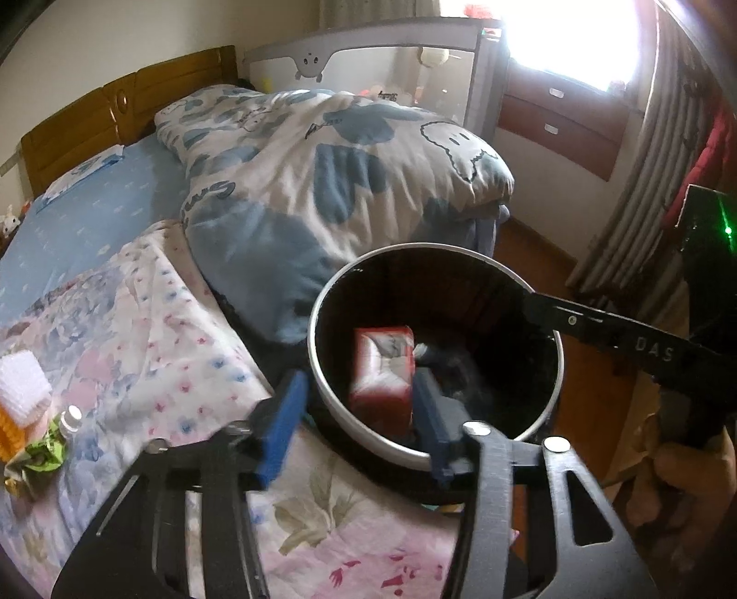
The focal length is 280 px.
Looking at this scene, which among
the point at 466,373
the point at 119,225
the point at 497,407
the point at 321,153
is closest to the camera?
the point at 497,407

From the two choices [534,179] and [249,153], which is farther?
[534,179]

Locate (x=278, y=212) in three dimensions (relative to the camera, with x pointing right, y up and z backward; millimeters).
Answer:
(-90, 107, -317)

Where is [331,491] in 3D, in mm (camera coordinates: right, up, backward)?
(-13, -107, -136)

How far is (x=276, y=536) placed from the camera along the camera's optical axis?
115 millimetres

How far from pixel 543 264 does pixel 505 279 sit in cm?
127.8

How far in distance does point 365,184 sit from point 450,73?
1.995 ft

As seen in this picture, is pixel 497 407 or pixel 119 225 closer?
pixel 497 407

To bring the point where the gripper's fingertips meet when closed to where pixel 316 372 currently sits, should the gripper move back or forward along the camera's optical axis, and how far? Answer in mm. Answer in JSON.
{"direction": "forward", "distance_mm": 44}

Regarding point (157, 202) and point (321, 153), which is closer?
point (321, 153)

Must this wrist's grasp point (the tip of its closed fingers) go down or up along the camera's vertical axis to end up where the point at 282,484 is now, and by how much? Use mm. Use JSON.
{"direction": "down", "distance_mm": 71}

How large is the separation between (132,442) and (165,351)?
83 mm

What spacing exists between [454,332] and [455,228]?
0.977 ft

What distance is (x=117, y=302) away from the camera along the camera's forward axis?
23.3 cm

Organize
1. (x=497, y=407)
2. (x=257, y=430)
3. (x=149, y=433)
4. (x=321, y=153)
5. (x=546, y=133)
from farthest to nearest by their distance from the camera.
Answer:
1. (x=546, y=133)
2. (x=321, y=153)
3. (x=497, y=407)
4. (x=149, y=433)
5. (x=257, y=430)

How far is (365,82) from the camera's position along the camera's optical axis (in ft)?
2.696

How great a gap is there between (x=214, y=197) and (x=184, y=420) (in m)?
0.284

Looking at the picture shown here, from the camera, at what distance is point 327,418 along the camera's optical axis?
0.598ft

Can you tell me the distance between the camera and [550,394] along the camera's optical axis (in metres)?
0.159

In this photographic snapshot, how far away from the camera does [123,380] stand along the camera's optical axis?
0.574ft

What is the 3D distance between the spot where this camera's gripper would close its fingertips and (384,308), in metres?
0.168

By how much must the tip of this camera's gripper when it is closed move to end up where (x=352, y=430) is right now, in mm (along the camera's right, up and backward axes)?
(-2, -40, -24)

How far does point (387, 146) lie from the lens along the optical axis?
38.1 centimetres

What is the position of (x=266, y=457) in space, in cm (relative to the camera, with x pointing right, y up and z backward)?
(-2.5, -4.3, -6.9)

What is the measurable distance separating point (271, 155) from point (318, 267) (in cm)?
23.5

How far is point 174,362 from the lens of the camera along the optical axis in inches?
7.47

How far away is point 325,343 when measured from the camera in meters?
0.221
